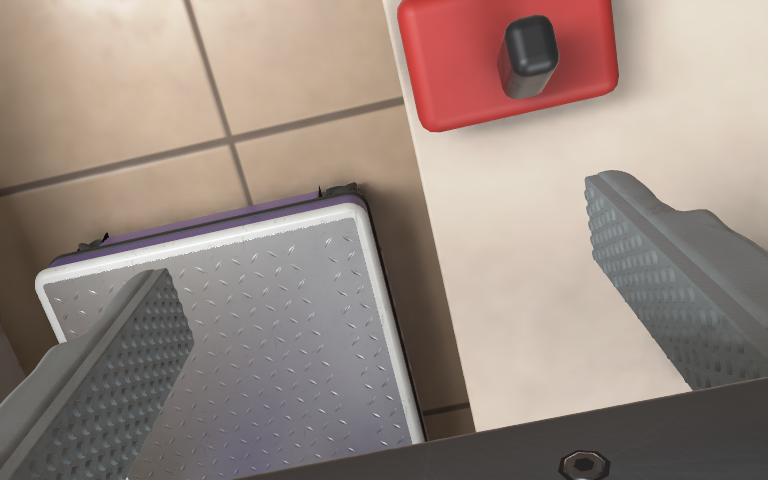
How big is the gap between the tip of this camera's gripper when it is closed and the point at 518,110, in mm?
149

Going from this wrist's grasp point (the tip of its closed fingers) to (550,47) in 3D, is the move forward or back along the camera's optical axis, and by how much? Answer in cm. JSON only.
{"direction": "forward", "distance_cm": 6.1}

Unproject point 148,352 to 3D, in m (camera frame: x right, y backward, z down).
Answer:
(-0.055, -0.162, 0.026)

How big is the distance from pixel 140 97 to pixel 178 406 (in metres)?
0.503

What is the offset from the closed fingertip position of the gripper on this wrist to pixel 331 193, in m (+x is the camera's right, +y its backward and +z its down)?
(-0.085, -0.949, -0.082)

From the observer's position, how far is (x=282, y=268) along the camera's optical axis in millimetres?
1033

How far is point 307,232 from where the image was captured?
1.013 m

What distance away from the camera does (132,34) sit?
109.5cm

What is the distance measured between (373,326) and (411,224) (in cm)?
22.3

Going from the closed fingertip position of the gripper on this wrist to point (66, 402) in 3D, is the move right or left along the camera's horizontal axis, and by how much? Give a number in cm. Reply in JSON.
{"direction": "left", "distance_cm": 5.7}

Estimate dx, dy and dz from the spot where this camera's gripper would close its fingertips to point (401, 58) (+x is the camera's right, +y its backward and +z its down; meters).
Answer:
(0.009, -0.155, -0.095)

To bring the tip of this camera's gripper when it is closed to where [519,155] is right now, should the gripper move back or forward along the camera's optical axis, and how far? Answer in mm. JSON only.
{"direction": "forward", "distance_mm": 173}

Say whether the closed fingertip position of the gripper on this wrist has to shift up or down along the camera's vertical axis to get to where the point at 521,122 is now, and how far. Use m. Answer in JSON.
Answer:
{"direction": "up", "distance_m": 0.066}

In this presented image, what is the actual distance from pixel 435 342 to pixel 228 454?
0.414 metres

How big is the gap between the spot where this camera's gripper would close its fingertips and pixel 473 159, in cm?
18.6

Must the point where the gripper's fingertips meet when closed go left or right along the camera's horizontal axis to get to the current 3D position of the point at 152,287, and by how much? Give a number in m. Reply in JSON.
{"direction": "left", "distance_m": 0.057}

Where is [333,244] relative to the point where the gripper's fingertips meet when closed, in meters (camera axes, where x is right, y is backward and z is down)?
(-0.073, -0.834, 0.000)

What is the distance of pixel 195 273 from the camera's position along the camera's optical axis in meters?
1.036

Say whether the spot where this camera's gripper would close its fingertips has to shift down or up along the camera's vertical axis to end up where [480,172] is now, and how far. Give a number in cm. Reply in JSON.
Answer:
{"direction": "up", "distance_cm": 4.1}

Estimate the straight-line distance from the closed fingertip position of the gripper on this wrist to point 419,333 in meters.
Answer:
1.116
